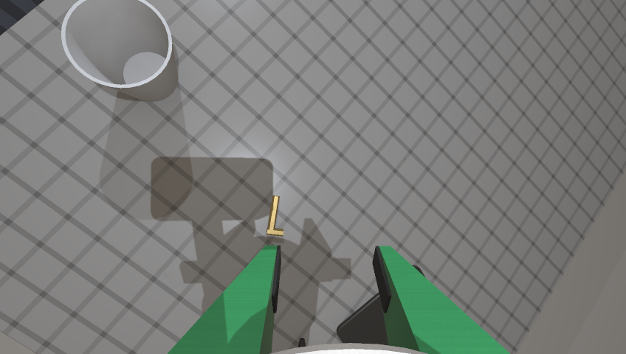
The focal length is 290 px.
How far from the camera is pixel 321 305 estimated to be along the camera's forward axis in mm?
393

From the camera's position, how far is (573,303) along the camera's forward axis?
1.57 metres

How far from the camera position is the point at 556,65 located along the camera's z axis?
50.6 cm

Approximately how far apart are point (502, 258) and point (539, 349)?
1.57 m

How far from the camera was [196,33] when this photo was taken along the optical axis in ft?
1.19

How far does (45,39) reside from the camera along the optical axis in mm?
323

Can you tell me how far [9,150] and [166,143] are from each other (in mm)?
157

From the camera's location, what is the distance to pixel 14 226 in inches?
12.30

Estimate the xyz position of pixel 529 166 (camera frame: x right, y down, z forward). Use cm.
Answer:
(36.8, -1.8, 48.6)

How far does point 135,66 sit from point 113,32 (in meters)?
0.05

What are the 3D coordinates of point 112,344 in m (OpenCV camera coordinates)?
(-0.233, 0.194, 0.332)

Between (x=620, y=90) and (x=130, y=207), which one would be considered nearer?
(x=130, y=207)

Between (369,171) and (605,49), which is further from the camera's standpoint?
(605,49)

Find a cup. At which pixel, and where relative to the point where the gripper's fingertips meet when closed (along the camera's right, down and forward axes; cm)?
(122, 46), offset (-21.9, -18.0, 19.1)

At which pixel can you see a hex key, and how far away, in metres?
[273, 217], 0.372 metres

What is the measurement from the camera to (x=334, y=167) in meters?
0.40

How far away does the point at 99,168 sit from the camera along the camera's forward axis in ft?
1.09

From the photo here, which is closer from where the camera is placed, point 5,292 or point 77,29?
point 77,29

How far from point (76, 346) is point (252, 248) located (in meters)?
0.22
